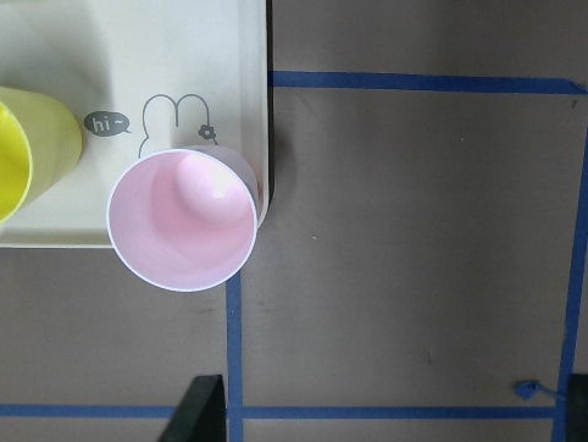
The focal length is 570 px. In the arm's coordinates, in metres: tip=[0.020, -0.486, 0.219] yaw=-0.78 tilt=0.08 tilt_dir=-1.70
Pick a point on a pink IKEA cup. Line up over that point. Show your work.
Pink IKEA cup: pixel (181, 208)
Where the gripper would land: (361, 210)
Gap right in the image: about -0.119 m
Gap up in the image: about 0.006 m
Image right, in the arm's axes = (cos(yaw), sin(yaw)) = (cos(-0.78), sin(-0.78)) = (0.711, -0.703)
Image up, in the arm's axes = (-sin(yaw), cos(yaw)) = (0.703, 0.711)
Move = gap right * image right + gap up * image up = -0.119 * (0.711, -0.703) + 0.006 * (0.703, 0.711) = (-0.080, 0.088) m
Target = tip + move = (0.020, -0.486) + (-0.080, 0.088) = (-0.060, -0.398) m
Length of the move = sqrt((-0.080)^2 + 0.088^2) = 0.119 m
Lined up before moving (within 0.02 m)? 0.119 >= 0.02, so no
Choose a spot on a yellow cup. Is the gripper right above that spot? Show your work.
Yellow cup: pixel (0, 167)
Where the gripper would land: (361, 210)
Gap right in the image: about -0.221 m
Gap up in the image: about 0.039 m
Image right, in the arm's axes = (cos(yaw), sin(yaw)) = (cos(-0.78), sin(-0.78)) = (0.711, -0.703)
Image up, in the arm's axes = (-sin(yaw), cos(yaw)) = (0.703, 0.711)
Move = gap right * image right + gap up * image up = -0.221 * (0.711, -0.703) + 0.039 * (0.703, 0.711) = (-0.130, 0.183) m
Target = tip + move = (0.020, -0.486) + (-0.130, 0.183) = (-0.110, -0.303) m
Length of the move = sqrt((-0.130)^2 + 0.183^2) = 0.224 m
Lined up (within 0.02 m)? 0.224 >= 0.02, so no
